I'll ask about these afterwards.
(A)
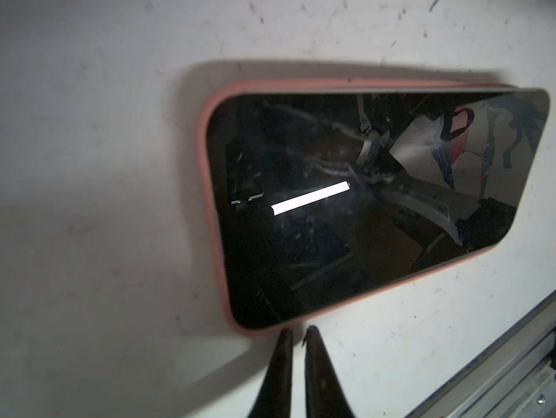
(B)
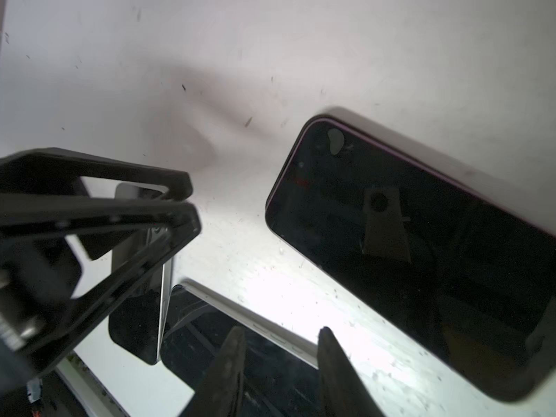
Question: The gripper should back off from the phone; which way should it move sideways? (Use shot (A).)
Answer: Left

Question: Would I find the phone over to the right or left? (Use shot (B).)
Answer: Right

